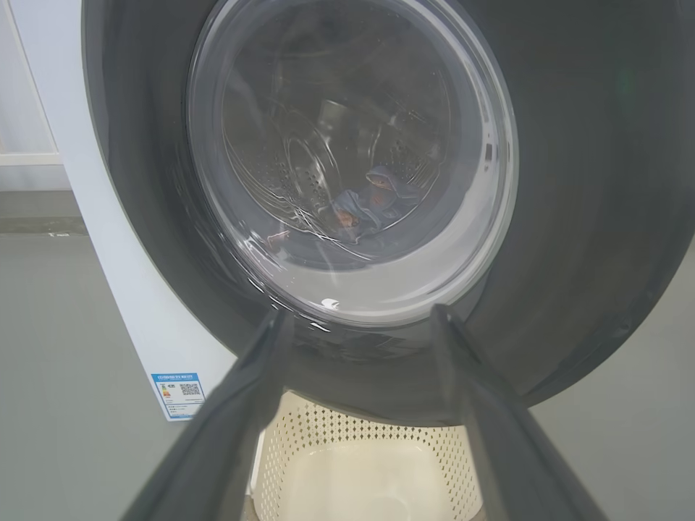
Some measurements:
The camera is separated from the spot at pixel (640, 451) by 561 millimeters.
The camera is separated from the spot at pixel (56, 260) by 1129 millimeters.
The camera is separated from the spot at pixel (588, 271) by 221 millimeters.
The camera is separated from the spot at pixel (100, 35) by 319 millimeters.
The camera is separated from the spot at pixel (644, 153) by 181 millimeters.
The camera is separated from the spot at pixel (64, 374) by 736 millimeters.
